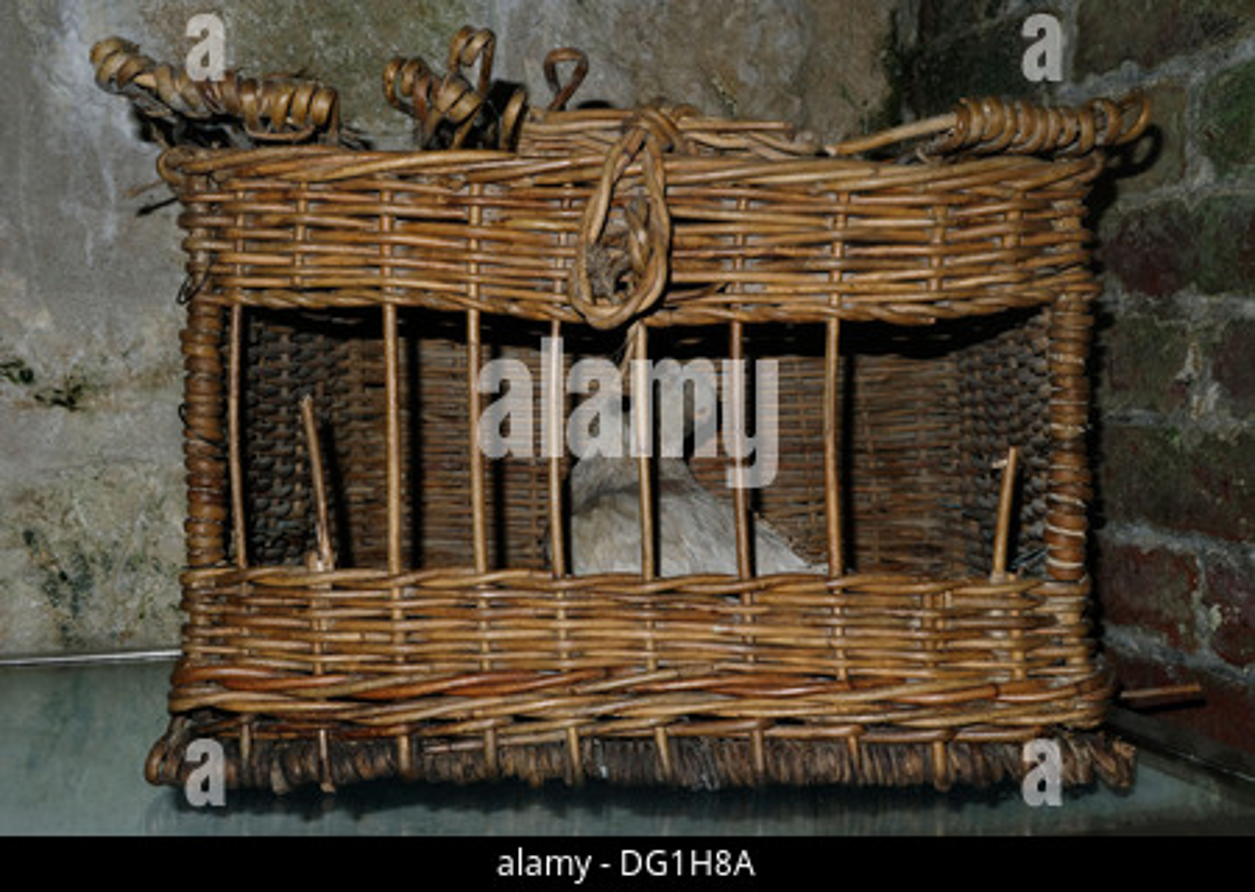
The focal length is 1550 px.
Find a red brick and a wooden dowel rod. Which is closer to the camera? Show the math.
Red brick: pixel (1147, 589), depth ≈ 102.7 cm
Wooden dowel rod: pixel (394, 436), depth ≈ 81.6 cm
Compare the depths: 81.6 < 102.7
Closer to the camera: wooden dowel rod
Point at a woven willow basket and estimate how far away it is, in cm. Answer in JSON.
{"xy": [706, 257], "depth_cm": 80.4}
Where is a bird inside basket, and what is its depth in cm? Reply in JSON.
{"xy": [673, 497], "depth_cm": 102.3}
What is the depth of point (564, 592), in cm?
80.7
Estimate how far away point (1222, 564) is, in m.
0.957
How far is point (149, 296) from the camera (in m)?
1.139
